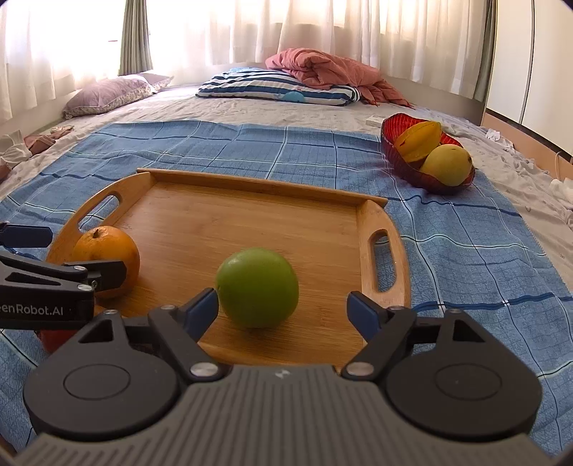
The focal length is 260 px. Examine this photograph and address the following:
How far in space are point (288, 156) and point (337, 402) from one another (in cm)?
47.0

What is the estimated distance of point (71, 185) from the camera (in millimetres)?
374

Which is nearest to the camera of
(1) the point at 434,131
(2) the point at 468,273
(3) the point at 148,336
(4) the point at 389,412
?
(4) the point at 389,412

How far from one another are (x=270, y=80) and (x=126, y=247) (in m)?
1.036

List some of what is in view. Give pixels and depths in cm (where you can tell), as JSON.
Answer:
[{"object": "green apple", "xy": [257, 288], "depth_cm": 17.1}, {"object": "red bowl", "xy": [412, 174], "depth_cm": 42.1}, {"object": "tray", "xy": [229, 212], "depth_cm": 32.0}, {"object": "blue checked blanket", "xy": [250, 143], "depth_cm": 52.4}, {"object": "orange", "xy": [107, 256]}, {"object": "red fruit", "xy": [53, 339]}]

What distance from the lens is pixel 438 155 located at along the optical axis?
400 millimetres

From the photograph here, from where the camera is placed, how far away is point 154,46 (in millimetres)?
1308

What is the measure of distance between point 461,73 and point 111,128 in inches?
72.96

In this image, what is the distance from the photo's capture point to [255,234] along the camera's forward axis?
289 mm

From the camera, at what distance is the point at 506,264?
26.0 cm

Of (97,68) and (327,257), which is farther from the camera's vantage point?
(97,68)

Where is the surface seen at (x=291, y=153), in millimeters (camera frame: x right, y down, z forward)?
(15, -142, 496)

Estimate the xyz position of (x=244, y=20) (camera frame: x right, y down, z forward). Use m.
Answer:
(-0.235, -1.244, 1.238)

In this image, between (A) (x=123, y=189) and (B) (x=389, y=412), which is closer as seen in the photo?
(B) (x=389, y=412)

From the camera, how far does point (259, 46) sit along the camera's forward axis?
131.9cm

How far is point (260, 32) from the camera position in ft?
4.168

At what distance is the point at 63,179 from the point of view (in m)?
0.388

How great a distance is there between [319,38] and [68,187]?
4.980ft
